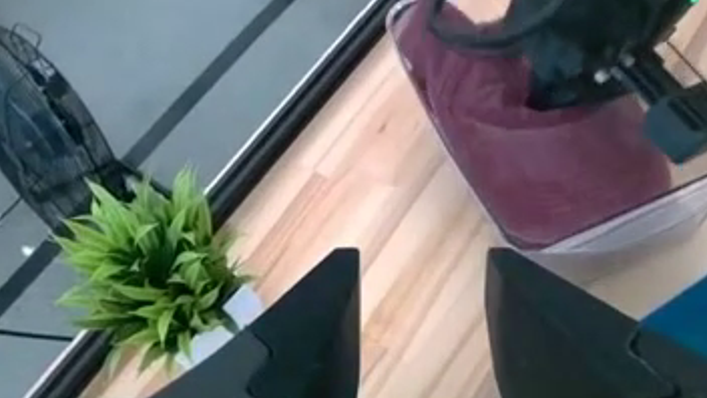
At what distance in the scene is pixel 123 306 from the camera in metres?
0.384

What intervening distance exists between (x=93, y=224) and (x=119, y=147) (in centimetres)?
159.1

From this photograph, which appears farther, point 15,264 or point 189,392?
point 15,264

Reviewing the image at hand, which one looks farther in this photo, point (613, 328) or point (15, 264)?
point (15, 264)

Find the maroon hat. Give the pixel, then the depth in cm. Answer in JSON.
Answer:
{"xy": [553, 163], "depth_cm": 39.2}

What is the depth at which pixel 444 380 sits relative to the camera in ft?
1.437

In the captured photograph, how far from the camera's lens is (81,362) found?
1.637ft

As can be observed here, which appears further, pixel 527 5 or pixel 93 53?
pixel 93 53

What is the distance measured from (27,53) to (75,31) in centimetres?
100.9

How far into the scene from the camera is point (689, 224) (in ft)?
1.389

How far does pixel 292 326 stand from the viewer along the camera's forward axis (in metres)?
0.077

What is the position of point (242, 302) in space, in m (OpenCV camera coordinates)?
(-0.075, 0.069, 0.443)

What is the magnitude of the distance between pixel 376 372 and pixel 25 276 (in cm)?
152.9

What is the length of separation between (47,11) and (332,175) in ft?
7.231

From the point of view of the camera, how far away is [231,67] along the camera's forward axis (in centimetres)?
195.0

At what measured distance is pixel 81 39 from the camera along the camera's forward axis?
7.237ft

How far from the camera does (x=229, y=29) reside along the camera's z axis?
2.046 metres

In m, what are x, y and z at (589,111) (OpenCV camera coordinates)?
(0.145, -0.054, 0.393)
